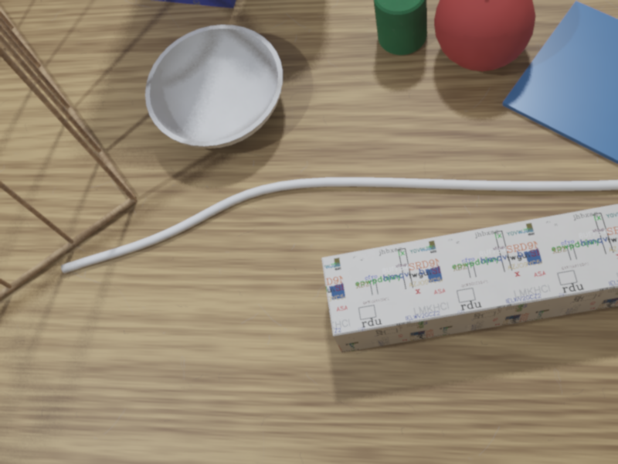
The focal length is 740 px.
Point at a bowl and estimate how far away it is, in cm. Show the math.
Position in the image: (214, 86)
Opposite edges: (146, 86), (281, 86)
Size in the image = 281 − 146 = 135 px
True size ≈ 9.1 cm
Depth = focal length × true size ÷ size in the image = 740 × 9.1 ÷ 135 = 49.9 cm
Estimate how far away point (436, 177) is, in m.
0.46
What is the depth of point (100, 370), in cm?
44.9
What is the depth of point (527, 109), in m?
0.47
